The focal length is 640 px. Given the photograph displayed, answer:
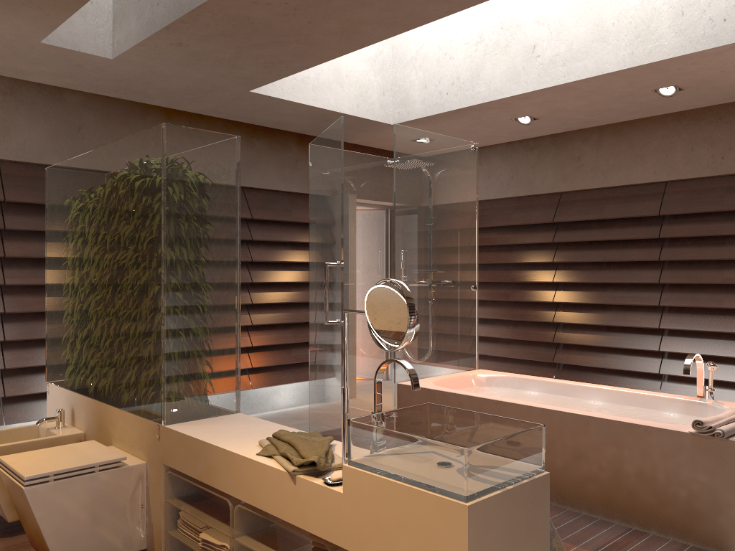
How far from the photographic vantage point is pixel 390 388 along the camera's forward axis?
5.41 meters

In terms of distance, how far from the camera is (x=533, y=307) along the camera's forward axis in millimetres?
6244

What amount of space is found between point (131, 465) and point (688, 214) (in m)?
4.64

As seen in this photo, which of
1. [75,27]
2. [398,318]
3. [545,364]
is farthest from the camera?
[545,364]

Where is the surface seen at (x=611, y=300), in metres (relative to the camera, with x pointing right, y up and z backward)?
(2.15, -0.22, -5.62)

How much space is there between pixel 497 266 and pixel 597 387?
266 cm

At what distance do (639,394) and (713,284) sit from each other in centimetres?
182

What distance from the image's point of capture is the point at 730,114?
4.98 metres

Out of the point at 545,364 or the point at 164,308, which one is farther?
the point at 545,364

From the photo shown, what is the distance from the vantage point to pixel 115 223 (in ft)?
9.37

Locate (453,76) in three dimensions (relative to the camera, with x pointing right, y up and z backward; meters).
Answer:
(0.68, 1.56, -4.98)

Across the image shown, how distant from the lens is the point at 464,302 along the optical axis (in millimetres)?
4672

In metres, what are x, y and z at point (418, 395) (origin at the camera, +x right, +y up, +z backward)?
(0.32, -0.76, -4.03)

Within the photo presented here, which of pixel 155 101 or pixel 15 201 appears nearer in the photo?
pixel 15 201

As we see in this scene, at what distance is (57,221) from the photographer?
342cm

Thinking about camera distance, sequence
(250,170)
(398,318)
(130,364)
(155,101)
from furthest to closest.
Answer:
(250,170), (155,101), (130,364), (398,318)

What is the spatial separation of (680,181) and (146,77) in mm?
4259

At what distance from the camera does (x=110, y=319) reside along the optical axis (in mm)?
2904

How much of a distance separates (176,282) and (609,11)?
10.7ft

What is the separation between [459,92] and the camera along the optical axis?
16.2ft

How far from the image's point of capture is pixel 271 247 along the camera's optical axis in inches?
231

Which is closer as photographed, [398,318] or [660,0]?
[398,318]

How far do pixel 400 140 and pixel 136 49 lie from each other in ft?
5.56
